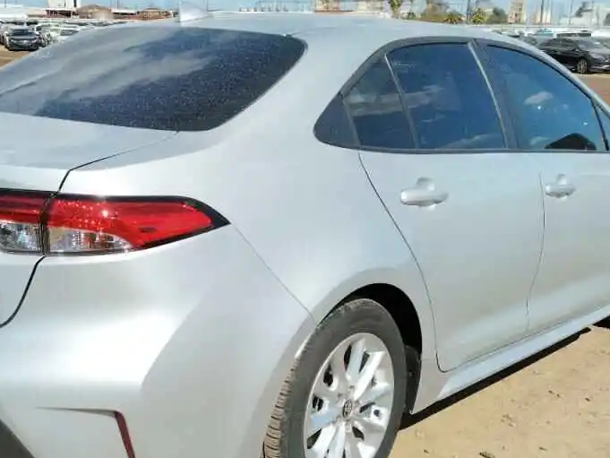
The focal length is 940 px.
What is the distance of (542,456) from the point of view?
3803mm

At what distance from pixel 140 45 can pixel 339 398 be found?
5.09 feet

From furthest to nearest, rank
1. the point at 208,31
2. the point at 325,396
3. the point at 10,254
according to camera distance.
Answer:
1. the point at 208,31
2. the point at 325,396
3. the point at 10,254

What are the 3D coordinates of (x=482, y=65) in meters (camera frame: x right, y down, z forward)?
(0.74, -0.68, 4.04)

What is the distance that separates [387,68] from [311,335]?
115 cm

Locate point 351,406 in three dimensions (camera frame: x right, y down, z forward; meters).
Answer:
(0.15, 0.59, 3.16)

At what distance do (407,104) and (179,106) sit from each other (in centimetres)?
96

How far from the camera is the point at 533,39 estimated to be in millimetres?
49788

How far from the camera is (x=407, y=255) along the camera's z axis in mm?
3223

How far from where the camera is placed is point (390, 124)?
11.2 ft

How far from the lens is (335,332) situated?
294cm

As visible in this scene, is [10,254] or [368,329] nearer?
[10,254]

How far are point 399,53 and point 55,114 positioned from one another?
4.36 feet

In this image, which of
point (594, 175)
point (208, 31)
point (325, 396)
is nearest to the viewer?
point (325, 396)

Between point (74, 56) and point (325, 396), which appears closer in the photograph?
point (325, 396)

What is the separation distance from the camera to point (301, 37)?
3.40 meters

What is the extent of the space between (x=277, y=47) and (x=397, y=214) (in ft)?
2.39

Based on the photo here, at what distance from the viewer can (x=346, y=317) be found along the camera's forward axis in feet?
9.77

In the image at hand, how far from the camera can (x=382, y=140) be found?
3.32 m

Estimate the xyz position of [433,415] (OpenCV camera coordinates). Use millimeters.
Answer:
(556, 809, 4140)

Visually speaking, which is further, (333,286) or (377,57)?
(377,57)

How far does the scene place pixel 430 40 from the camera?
3.82 m

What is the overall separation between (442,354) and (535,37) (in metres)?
53.9
